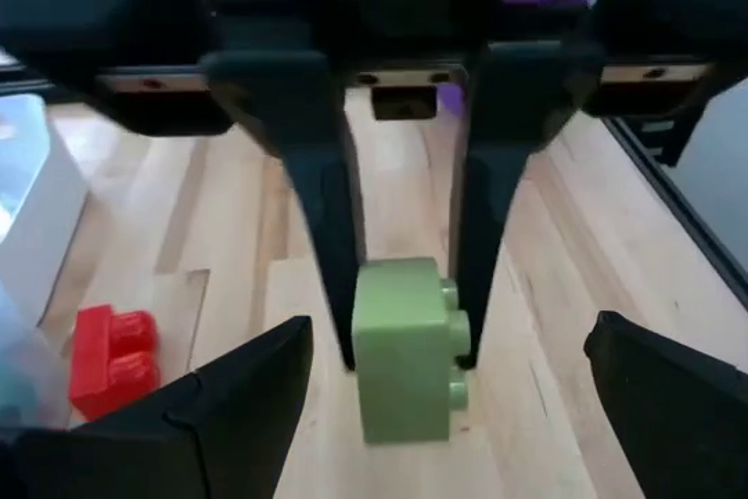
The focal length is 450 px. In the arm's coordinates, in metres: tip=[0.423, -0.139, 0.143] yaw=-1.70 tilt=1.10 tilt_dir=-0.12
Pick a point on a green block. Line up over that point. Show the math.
Green block: pixel (409, 320)
Spot straight below the gripper: (449, 332)
Offset right in the picture ≈ -0.010 m
Offset up in the picture ≈ -0.010 m, after correcting for the viewing angle (in raw pixels, the point is above the landing spot)
Picture right, in the arm's axes = (cos(yaw), sin(yaw)) = (cos(-1.70), sin(-1.70)) = (-0.129, -0.992)
Picture up, in the arm's axes = (-sin(yaw), cos(yaw)) = (0.992, -0.129)
Move = offset right × picture right + offset up × picture up = -0.010 × (-0.129, -0.992) + (-0.010) × (0.992, -0.129) = (-0.009, 0.011) m
New position = tip + move = (0.423, -0.139) + (-0.009, 0.011) = (0.414, -0.128) m
Distance to move = √((-0.009)² + 0.011²) = 0.014 m
Lined up before moving (within 0.02 m)? 0.014 < 0.02, so yes
